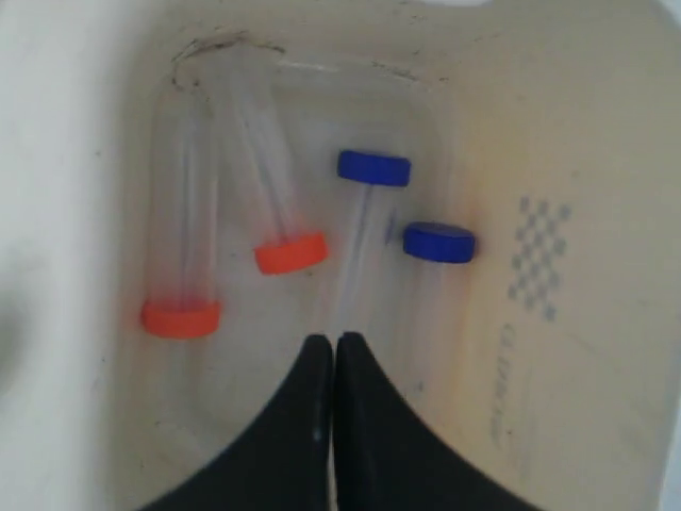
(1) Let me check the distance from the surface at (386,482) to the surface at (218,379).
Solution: 22.8 centimetres
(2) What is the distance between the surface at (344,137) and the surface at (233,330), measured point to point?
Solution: 11.4 centimetres
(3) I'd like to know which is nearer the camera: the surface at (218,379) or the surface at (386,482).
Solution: the surface at (386,482)
